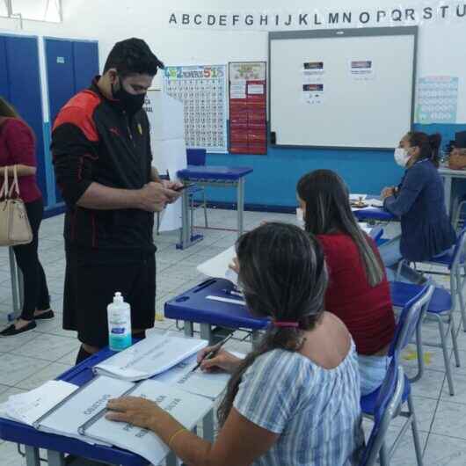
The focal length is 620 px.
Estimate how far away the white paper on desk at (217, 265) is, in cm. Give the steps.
Opposite edges: (197, 271), (234, 271)
Real size ≈ 13.9 cm
Size in the image = 234 - 197 = 37 px
Depth = focal length * real size / size in the image = 620 * 13.9 / 37 = 232.9 cm
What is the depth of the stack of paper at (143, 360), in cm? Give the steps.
Opposite edges: (94, 368), (206, 341)
Real size ≈ 31.2 cm
Size in the image = sqrt((206 - 94)^2 + (368 - 341)^2) = 115 px
Depth = focal length * real size / size in the image = 620 * 31.2 / 115 = 168.2 cm
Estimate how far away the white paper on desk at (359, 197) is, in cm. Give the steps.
Opposite edges: (349, 197), (366, 197)
Real size ≈ 11.8 cm
Size in the image = 366 - 349 = 17 px
Depth = focal length * real size / size in the image = 620 * 11.8 / 17 = 430.4 cm
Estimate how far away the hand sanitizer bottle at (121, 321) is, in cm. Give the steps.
Opposite edges: (118, 291), (120, 351)
Real size ≈ 16.8 cm
Size in the image = sqrt((120 - 118)^2 + (351 - 291)^2) = 60 px
Depth = focal length * real size / size in the image = 620 * 16.8 / 60 = 173.6 cm
